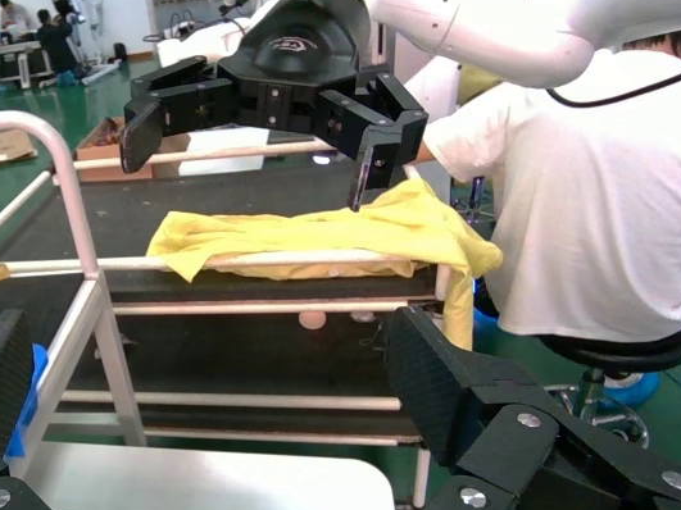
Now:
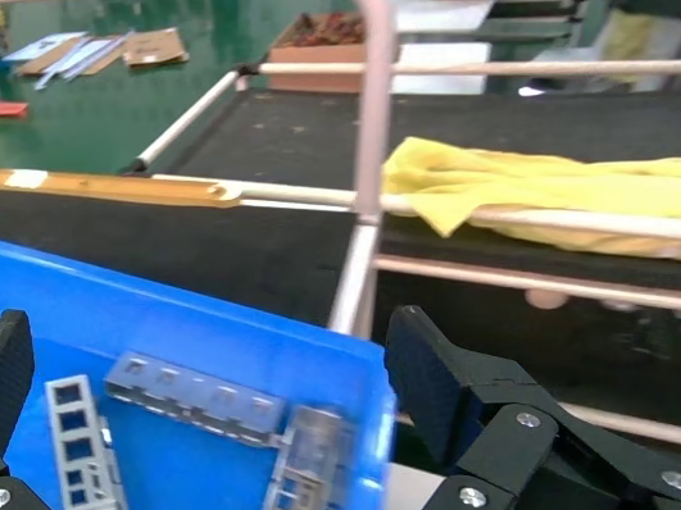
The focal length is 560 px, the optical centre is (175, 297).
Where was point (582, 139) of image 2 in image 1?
[303, 199]
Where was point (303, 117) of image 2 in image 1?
[105, 202]
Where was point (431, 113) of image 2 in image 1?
[203, 189]
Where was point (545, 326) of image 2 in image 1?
[313, 342]
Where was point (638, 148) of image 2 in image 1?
[335, 202]
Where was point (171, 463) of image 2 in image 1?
out of view
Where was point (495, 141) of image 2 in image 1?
[243, 207]
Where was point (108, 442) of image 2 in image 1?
out of view
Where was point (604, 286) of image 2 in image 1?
[306, 302]
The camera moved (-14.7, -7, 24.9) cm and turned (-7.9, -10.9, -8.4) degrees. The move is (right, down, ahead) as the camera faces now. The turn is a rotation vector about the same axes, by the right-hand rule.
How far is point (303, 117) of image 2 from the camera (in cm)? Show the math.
Same point in image 1: (105, 202)
Lens distortion: small
Corrected for the turn = (105, 202) rotated by (7.9, 10.9, 8.4) degrees = (232, 119)
Disparity in x = 232 - 303 = -71 px
Pixels from centre = 232 - 175 = 57 px
Depth = (focal length * move right - pixels from centre * move ahead) / disparity = (560 * (-14.7) - 57 * 24.9) / (-71) = (-8232 - 1419.3) / (-71) = -9651.3 / (-71) = 135.9 cm
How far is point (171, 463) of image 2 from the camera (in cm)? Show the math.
Same point in image 1: out of view, so can't triangulate
Depth by eye ~ 34.1 cm
